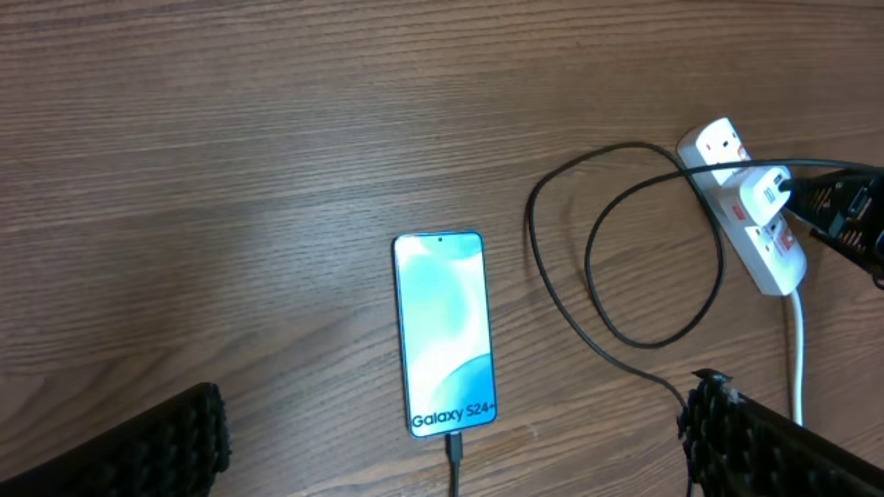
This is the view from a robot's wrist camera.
the phone at pixel (437, 257) long side: 0.157 m
width of the phone at pixel (437, 257): 0.074 m
the phone at pixel (437, 257) observed depth: 0.359 m
